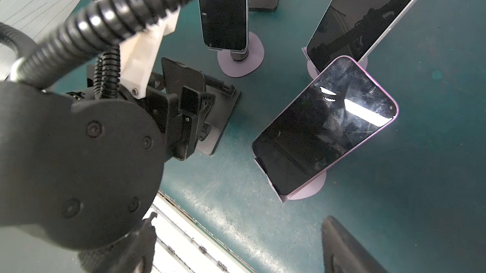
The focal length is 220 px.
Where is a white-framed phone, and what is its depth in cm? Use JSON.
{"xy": [367, 3], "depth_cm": 21.3}
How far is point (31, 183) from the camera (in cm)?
6.6
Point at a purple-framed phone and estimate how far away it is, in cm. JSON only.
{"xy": [323, 126], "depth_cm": 21.3}
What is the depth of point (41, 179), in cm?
6.8
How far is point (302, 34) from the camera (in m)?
0.368
